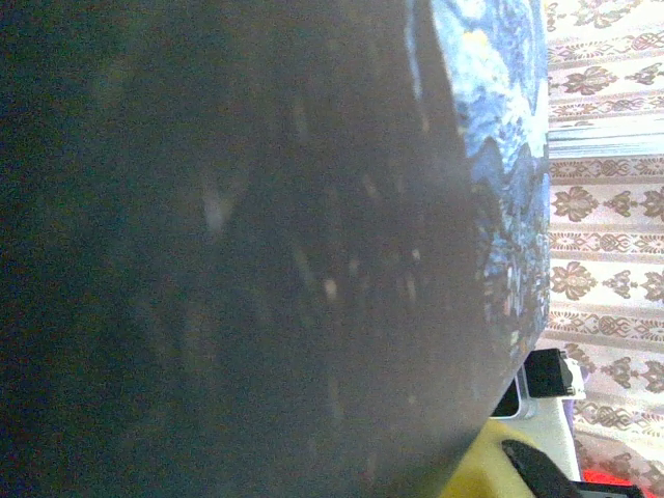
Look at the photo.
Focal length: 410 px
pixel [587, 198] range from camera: 28.2 inches
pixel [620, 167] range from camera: 27.8 inches
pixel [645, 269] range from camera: 25.6 inches
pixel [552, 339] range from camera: 26.7 inches
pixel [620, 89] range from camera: 24.4 inches
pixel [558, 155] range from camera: 29.5 inches
